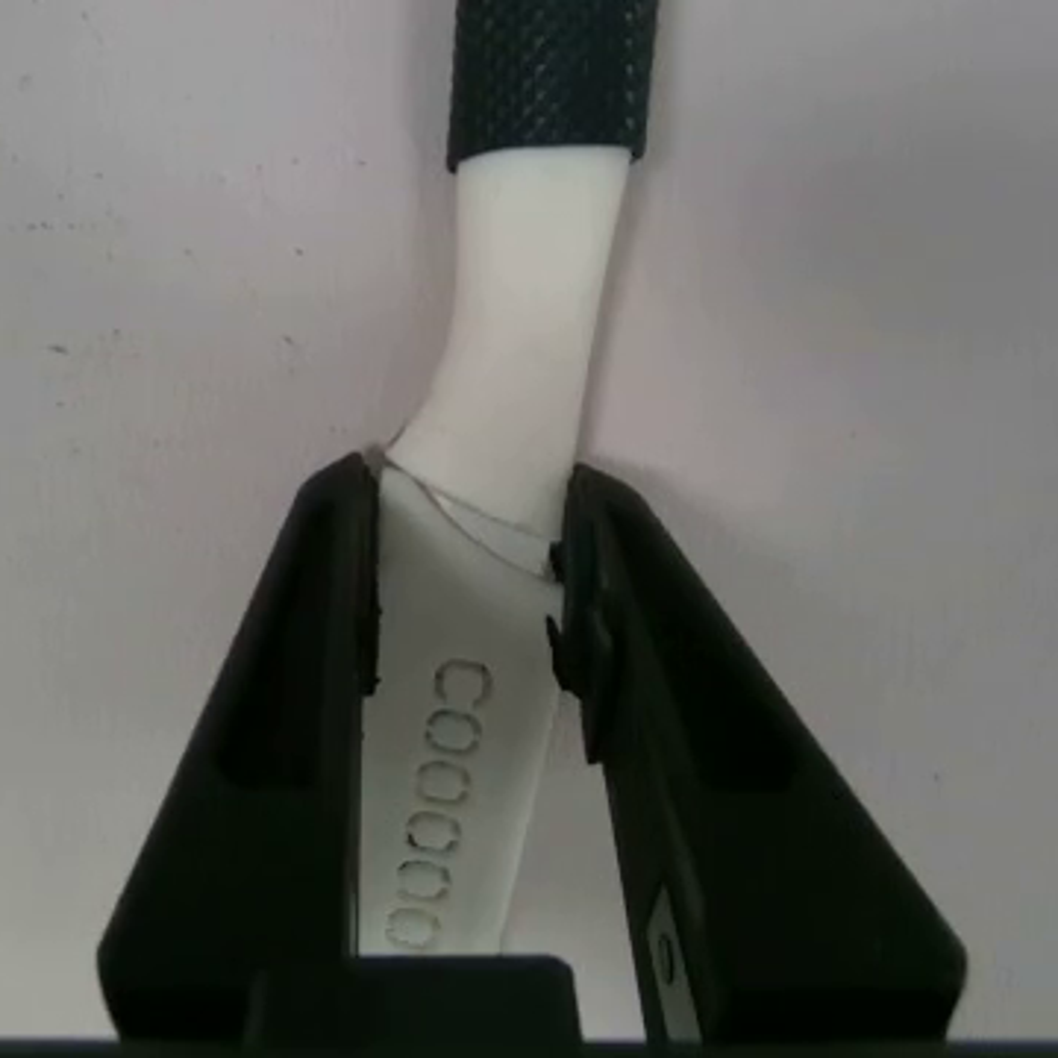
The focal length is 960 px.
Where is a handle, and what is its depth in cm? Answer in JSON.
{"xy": [548, 54], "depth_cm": 10.4}
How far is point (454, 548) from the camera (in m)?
0.118
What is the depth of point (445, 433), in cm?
11.5
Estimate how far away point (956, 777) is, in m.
0.134
